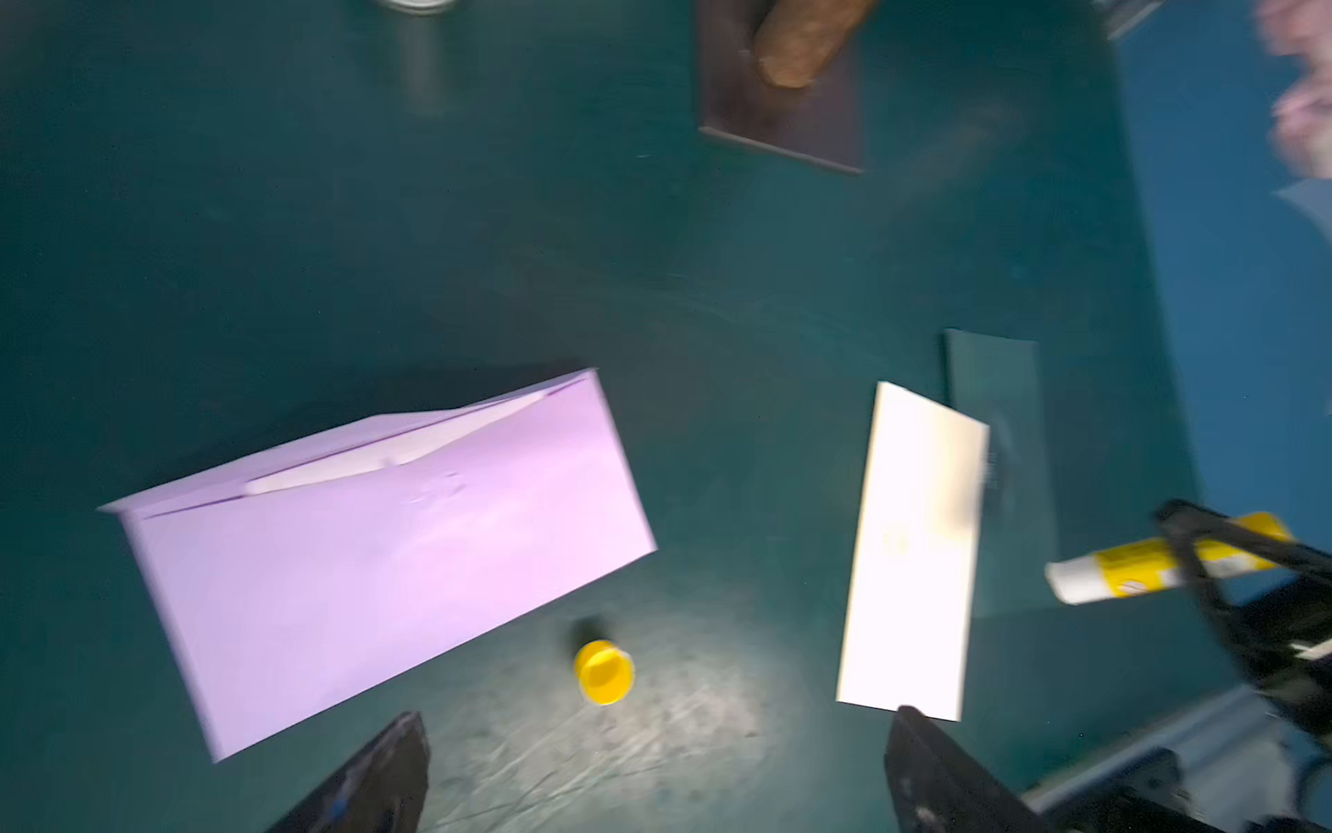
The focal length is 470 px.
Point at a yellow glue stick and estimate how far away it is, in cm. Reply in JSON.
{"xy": [1135, 568], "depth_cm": 26.4}
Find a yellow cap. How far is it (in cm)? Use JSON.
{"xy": [603, 666], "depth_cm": 24.6}
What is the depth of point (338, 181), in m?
0.244
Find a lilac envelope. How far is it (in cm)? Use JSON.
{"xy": [349, 550], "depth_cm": 22.9}
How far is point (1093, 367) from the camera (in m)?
0.453
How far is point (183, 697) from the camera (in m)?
0.203
